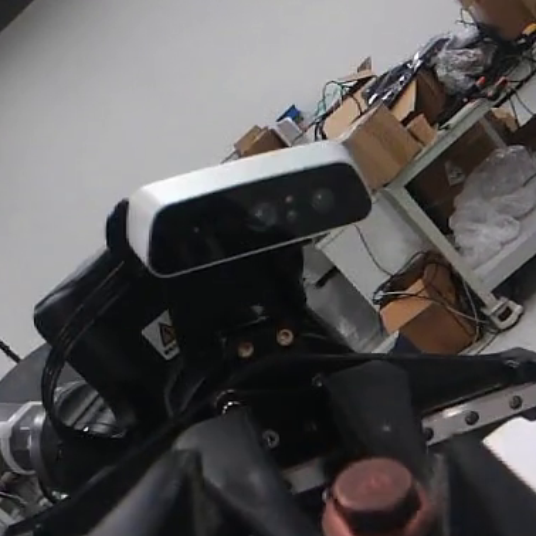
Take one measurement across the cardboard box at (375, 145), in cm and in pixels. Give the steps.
Real span ≈ 21.1 cm
Opposite edges: (354, 122), (398, 170)
Span in pixels = √((398 - 354)² + (170 - 122)²) = 65 px
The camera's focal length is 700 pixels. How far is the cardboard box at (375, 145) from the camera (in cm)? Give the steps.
Depth = focal length × real span / span in pixels = 700 × 21.1 / 65 = 227.2 cm
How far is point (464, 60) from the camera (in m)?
2.309
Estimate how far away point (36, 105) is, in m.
3.465
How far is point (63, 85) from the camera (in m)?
3.469
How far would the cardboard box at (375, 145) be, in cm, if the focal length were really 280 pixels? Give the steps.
Depth = focal length × real span / span in pixels = 280 × 21.1 / 65 = 90.9 cm
